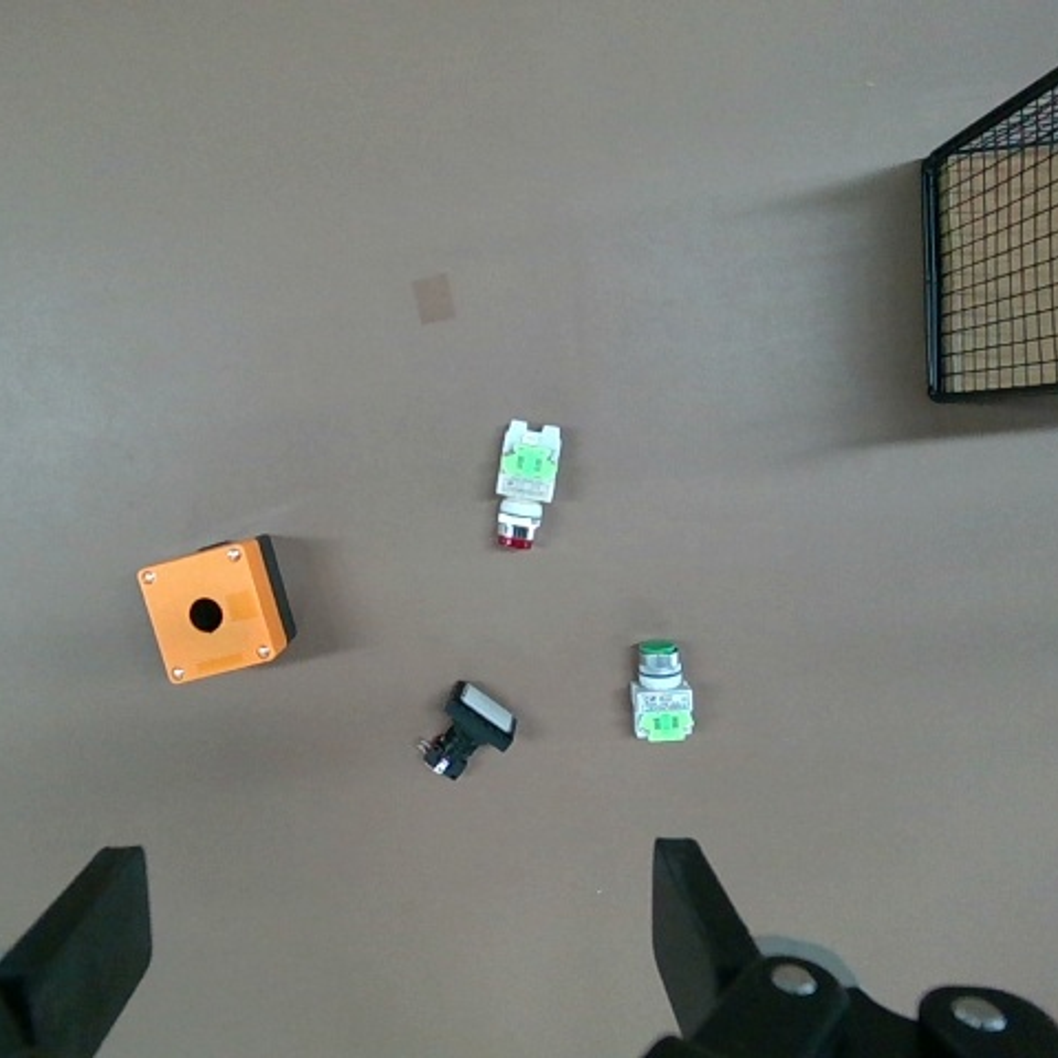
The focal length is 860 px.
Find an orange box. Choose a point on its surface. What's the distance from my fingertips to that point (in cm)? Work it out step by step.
Where the fingertips would meet: at (407, 861), depth ≈ 16.4 cm
Orange box: at (217, 600), depth ≈ 53.2 cm
Forward = object depth − fingertip depth = 53.2 − 16.4 = 36.8 cm
Right of the fingertips ≈ -14.2 cm
Down from the fingertips ≈ -2.4 cm
Straight-line distance = √(forward² + right² + down²) = √(36.8² + (-14.2)² + (-2.4)²) = 39.5 cm
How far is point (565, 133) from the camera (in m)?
0.551
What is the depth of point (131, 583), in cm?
60.0
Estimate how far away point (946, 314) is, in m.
0.549
